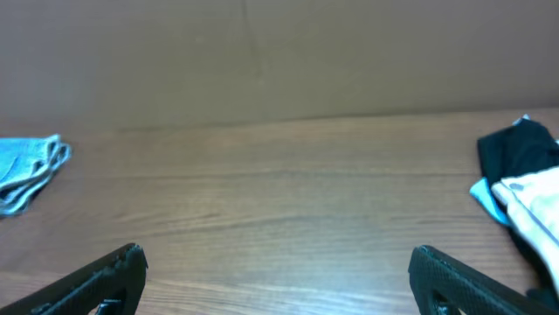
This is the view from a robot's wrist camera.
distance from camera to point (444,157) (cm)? 52.0 cm
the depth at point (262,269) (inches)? 16.8 in
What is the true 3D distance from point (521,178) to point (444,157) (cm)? 12.3 cm
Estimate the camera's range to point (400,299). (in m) 0.370 m
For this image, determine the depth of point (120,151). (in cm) 67.5 cm
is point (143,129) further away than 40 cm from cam yes
